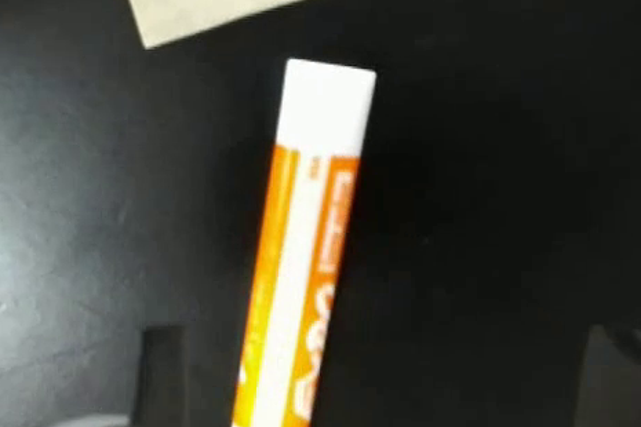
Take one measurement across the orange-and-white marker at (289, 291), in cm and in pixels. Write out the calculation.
Physical size ≈ 1.8 cm
Endpoints: (253, 285), (334, 300)
Apparent size = √((334 - 253)² + (300 - 285)²) = 82 px
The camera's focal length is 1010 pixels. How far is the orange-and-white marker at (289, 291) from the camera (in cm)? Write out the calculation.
Distance from the camera = focal length × physical size / apparent size = 1010 × 1.8 / 82 = 22.2 cm
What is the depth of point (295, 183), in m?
0.213
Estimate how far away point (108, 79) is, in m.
0.220
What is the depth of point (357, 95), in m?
0.212
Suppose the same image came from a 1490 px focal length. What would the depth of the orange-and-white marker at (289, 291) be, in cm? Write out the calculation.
Distance from the camera = focal length × physical size / apparent size = 1490 × 1.8 / 82 = 32.7 cm
